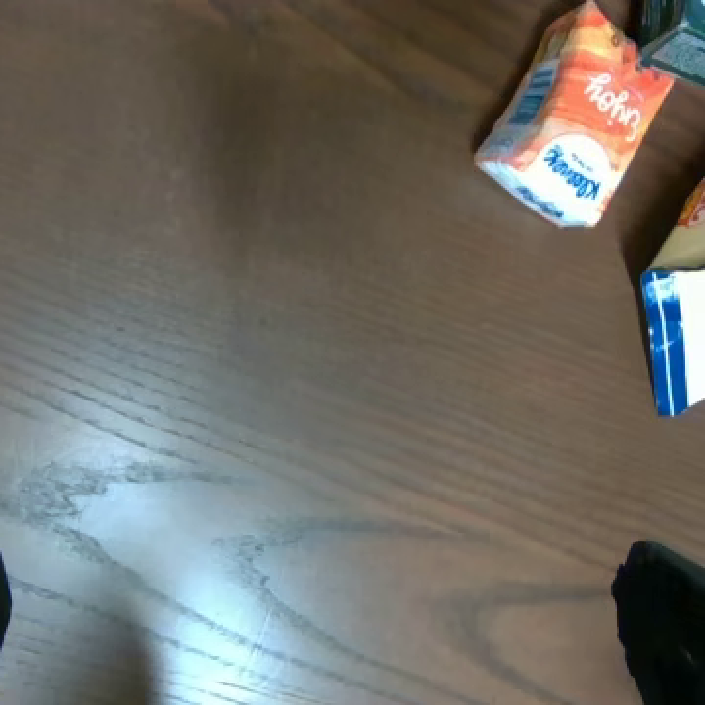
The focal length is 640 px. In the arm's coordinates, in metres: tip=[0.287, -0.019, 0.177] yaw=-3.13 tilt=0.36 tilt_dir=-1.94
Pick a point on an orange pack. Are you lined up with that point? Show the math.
Orange pack: pixel (561, 145)
Where the gripper would land: (243, 381)
Error right in the picture ≈ 0.121 m
Error up in the picture ≈ 0.097 m
Picture right, in the arm's axes = (cos(yaw), sin(yaw)) = (cos(-3.13), sin(-3.13)) = (-1.000, -0.012)
Picture up, in the arm's axes = (-sin(yaw), cos(yaw)) = (0.012, -1.000)
Move = error right * picture right + error up * picture up = 0.121 * (-1.000, -0.012) + 0.097 * (0.012, -1.000) = (-0.120, -0.098) m
Goal = tip + move = (0.287, -0.019) + (-0.120, -0.098) = (0.167, -0.117) m
Length of the move = sqrt((-0.120)^2 + (-0.098)^2) = 0.155 m
Lined up (within 0.02 m)? 0.155 >= 0.02, so no
